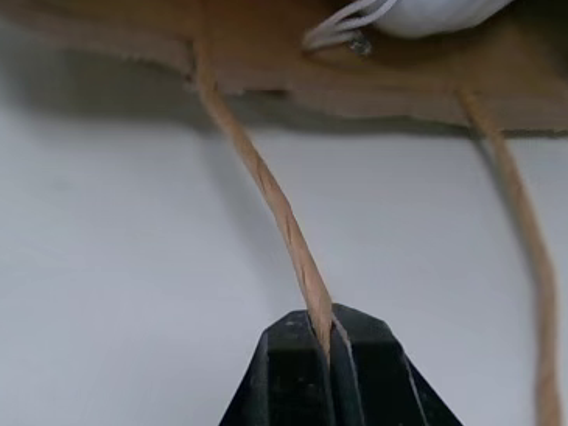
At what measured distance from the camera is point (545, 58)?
18.0cm

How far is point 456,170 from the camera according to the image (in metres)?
0.168

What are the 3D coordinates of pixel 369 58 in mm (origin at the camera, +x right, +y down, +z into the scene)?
(23, -42, 170)

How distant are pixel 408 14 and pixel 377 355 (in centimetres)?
11.4

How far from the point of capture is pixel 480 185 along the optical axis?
0.166 meters

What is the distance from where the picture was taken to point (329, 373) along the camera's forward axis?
0.075 meters

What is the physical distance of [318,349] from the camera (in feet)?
0.257

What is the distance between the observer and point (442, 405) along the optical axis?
7.0 centimetres

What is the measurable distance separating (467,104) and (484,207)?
0.093ft

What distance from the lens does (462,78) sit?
17.2 centimetres

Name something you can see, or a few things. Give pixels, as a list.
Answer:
- paper bag (284, 41)

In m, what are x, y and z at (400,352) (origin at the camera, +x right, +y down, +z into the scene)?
(0.014, 0.017, 0.076)

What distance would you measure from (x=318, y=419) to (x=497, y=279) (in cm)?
9.2

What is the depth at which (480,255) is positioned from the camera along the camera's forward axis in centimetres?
15.0
